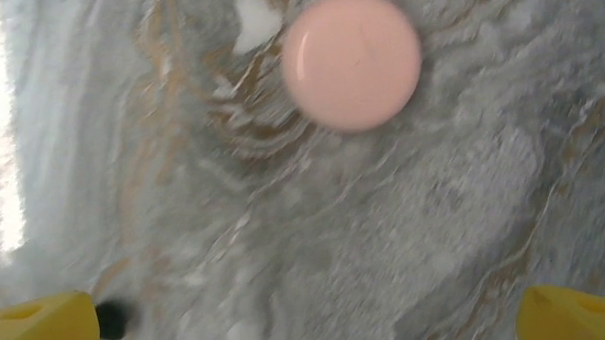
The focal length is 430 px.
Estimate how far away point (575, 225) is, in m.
0.189
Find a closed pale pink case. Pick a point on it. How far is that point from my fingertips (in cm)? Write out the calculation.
Where the fingertips would meet: pixel (300, 299), depth ≈ 9.4 cm
Closed pale pink case: pixel (350, 61), depth ≈ 14.6 cm
Ahead = object depth - fingertip depth = 14.6 - 9.4 = 5.2 cm
Right of the fingertips ≈ 1.7 cm
Down from the fingertips ≈ -6.1 cm
Total distance = √(ahead² + right² + down²) = √(5.2² + 1.7² + (-6.1)²) = 8.2 cm
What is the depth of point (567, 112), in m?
0.179
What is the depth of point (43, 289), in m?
0.167
